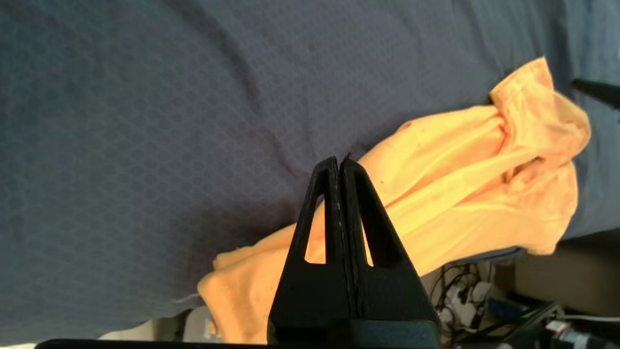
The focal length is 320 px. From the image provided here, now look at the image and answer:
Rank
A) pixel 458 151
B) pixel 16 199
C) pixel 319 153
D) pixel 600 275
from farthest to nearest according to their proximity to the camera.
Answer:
pixel 600 275 > pixel 458 151 > pixel 319 153 > pixel 16 199

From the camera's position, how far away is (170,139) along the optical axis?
6.96 inches

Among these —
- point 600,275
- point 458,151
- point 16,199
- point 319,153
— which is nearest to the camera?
point 16,199

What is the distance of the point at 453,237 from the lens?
0.34m

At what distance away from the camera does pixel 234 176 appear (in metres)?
0.20

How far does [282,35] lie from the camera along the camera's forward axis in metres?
0.21

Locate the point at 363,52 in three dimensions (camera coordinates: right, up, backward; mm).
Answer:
(43, 102, -252)

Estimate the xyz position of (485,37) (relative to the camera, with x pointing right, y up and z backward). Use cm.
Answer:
(19.9, 16.1, -35.4)

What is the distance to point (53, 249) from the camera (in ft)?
0.53

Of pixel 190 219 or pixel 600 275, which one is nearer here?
pixel 190 219

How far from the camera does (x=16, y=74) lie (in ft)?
0.48

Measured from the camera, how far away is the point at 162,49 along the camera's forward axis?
0.17 meters

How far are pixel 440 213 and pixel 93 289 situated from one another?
278 millimetres

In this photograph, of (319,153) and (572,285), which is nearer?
(319,153)

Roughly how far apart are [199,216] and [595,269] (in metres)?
1.41

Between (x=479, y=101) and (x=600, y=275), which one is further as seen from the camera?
(x=600, y=275)

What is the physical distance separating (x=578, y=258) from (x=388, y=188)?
130.8 centimetres

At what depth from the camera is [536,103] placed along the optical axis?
0.39 meters

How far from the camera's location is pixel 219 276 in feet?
0.53

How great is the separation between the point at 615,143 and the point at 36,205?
0.89m

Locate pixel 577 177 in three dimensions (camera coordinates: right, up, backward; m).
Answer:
(0.442, 0.004, -0.514)

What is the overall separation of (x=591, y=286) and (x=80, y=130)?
4.891 ft

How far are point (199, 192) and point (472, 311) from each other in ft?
4.68
